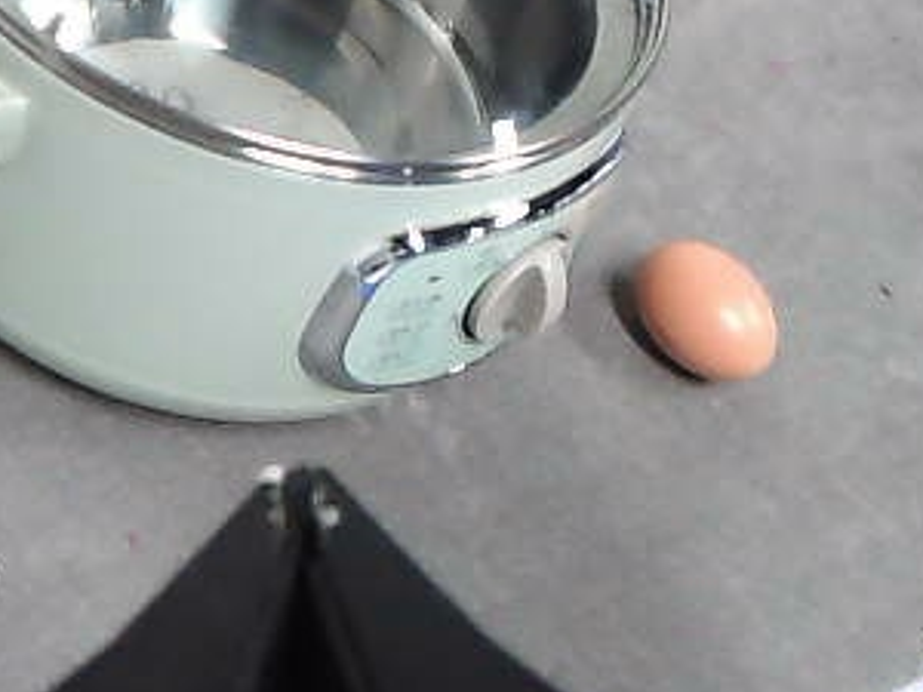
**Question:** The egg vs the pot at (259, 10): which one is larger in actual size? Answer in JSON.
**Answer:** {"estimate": "pot"}

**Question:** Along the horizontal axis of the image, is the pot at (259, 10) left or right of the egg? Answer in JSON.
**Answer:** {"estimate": "left"}

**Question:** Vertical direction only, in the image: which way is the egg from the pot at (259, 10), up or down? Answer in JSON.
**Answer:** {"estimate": "down"}

